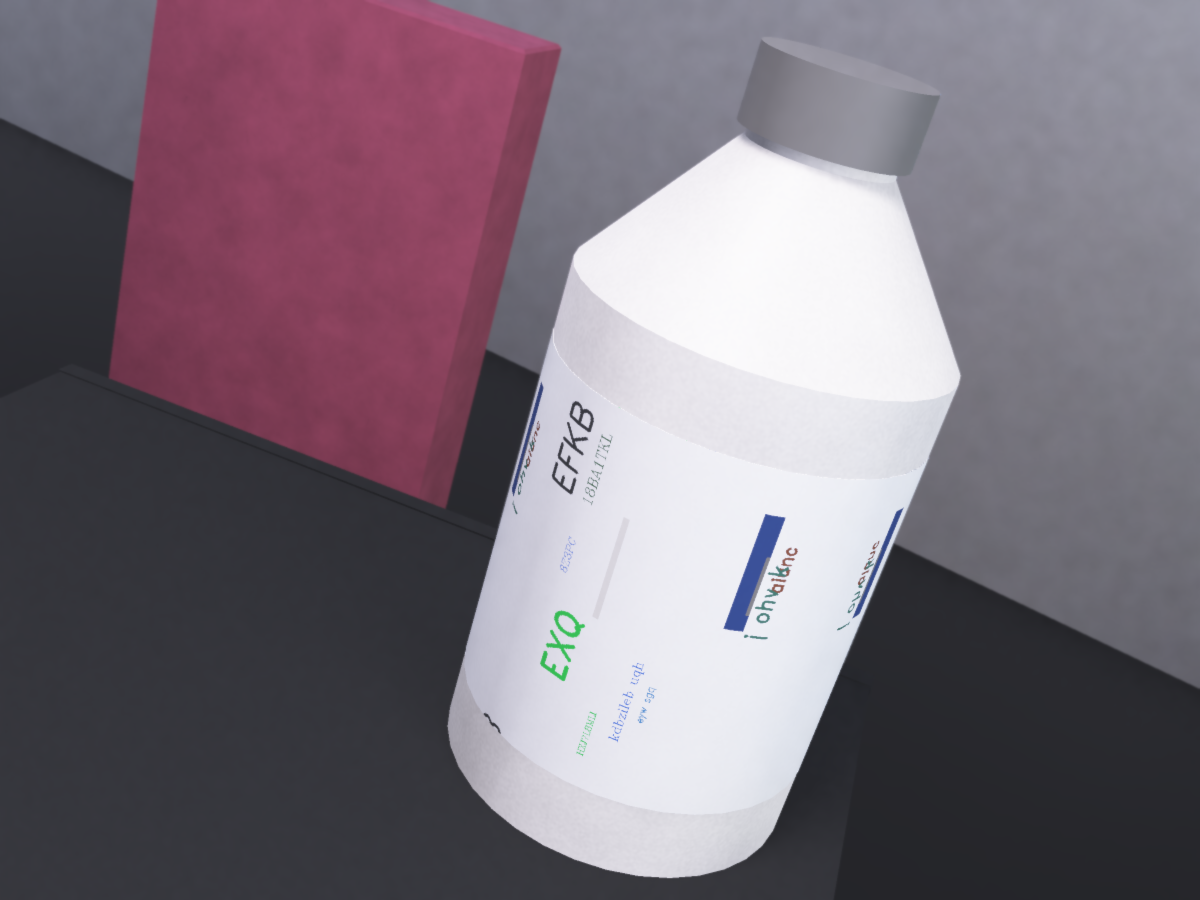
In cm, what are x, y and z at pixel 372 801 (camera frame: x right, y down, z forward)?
(-4.1, 6.3, 23.7)

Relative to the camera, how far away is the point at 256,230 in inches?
61.37

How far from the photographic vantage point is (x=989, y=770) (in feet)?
8.733

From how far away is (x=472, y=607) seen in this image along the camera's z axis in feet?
0.993

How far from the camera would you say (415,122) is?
1457 mm

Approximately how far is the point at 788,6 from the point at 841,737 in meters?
3.248

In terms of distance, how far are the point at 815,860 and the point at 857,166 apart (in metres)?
0.133

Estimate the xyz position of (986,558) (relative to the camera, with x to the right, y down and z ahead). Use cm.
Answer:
(99.4, 27.9, 341.2)

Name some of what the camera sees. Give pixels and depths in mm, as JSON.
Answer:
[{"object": "bottle", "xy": [710, 482], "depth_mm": 206}]

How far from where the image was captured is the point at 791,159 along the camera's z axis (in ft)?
0.681

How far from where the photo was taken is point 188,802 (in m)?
0.225

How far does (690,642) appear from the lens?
217 millimetres

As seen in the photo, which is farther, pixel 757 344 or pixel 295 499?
pixel 295 499

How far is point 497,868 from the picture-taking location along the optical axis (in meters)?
0.230

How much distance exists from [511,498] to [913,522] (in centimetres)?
335.3

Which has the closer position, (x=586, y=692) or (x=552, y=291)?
(x=586, y=692)

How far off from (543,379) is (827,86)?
2.69 inches

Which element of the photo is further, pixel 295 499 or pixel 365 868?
pixel 295 499
